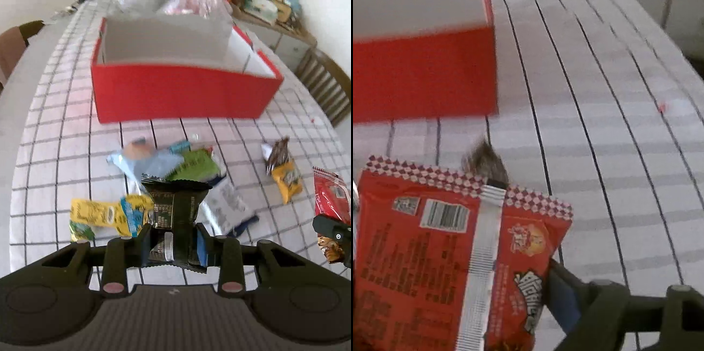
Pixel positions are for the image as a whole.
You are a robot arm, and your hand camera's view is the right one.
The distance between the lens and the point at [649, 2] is 0.889 m.
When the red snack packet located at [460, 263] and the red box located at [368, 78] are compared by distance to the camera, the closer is the red snack packet.
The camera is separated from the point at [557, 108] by 0.359 m.
